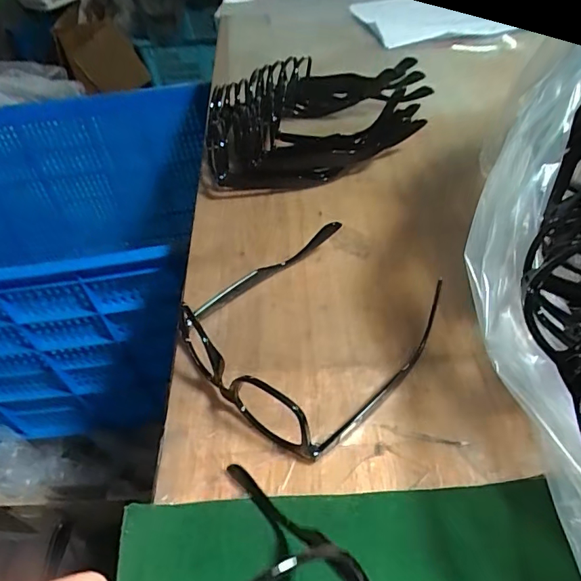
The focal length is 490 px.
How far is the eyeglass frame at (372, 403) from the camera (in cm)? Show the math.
Edges: (440, 279), (274, 445)
Physical size ≈ 16.8 cm
Size in the image = √((440 - 274)² + (445 - 279)²) = 235 px
Depth = focal length · physical size / size in the image = 490 · 16.8 / 235 = 35.0 cm
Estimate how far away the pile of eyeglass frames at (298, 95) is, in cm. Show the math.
Edges: (205, 130), (426, 120)
Physical size ≈ 23.6 cm
Size in the image = √((426 - 205)² + (130 - 120)²) = 221 px
Depth = focal length · physical size / size in the image = 490 · 23.6 / 221 = 52.3 cm
